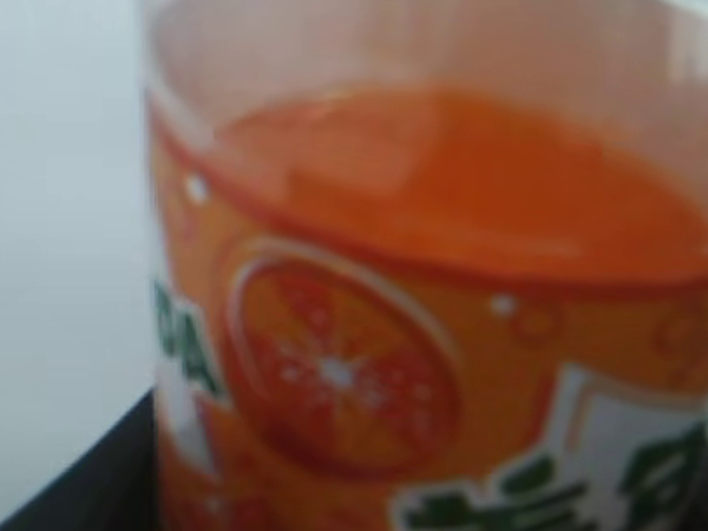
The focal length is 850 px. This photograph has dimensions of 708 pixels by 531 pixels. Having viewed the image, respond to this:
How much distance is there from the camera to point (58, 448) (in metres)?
0.237

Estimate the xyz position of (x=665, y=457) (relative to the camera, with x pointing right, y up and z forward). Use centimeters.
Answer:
(3.5, -2.1, 9.7)

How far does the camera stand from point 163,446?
0.335 ft

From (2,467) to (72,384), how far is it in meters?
0.031

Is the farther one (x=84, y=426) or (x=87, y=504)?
(x=84, y=426)

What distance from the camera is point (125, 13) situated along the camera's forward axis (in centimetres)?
45.5

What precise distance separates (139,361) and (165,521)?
0.528 ft

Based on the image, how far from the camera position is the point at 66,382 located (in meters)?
0.254

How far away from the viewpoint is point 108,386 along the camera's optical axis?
0.254 meters

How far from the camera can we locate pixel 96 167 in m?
0.340

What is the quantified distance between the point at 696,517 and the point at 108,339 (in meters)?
0.212

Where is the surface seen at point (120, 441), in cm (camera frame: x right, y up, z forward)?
(-2.7, -2.0, 10.2)

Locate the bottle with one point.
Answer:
[485,327]

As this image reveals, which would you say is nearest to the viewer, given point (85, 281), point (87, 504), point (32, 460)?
point (87, 504)

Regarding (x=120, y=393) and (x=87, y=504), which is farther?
(x=120, y=393)

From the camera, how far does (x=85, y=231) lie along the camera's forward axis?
308 millimetres

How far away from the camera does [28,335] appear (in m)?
0.268

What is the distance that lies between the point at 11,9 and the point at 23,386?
0.897 ft
